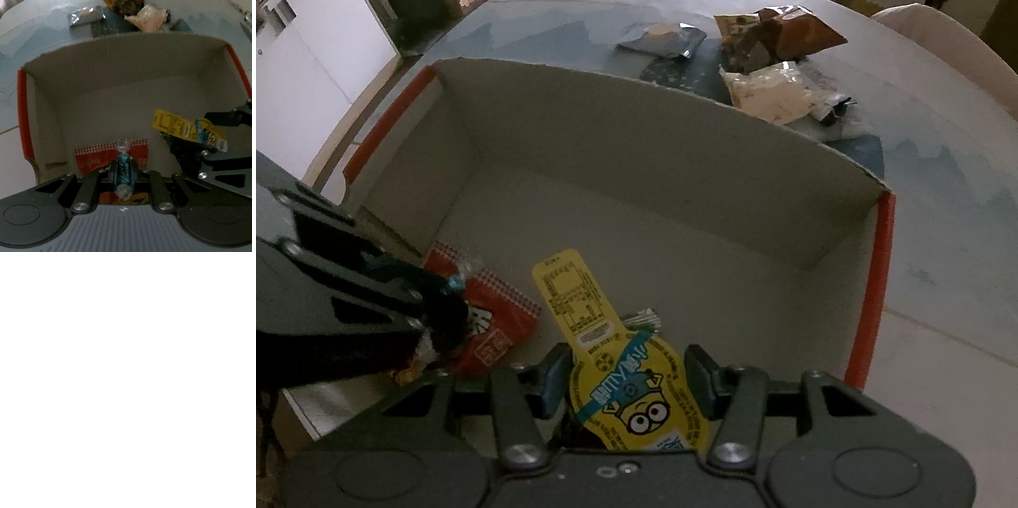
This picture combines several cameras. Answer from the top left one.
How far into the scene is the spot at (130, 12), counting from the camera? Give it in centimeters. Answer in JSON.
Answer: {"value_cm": 24.7}
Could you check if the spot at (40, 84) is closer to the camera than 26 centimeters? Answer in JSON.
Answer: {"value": true}
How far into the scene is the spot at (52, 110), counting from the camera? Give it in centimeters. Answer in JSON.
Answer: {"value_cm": 19.0}
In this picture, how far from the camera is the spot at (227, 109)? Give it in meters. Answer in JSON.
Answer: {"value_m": 0.201}
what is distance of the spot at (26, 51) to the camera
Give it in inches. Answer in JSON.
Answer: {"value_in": 8.8}
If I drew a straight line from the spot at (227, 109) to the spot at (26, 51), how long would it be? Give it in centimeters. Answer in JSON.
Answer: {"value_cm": 40.4}
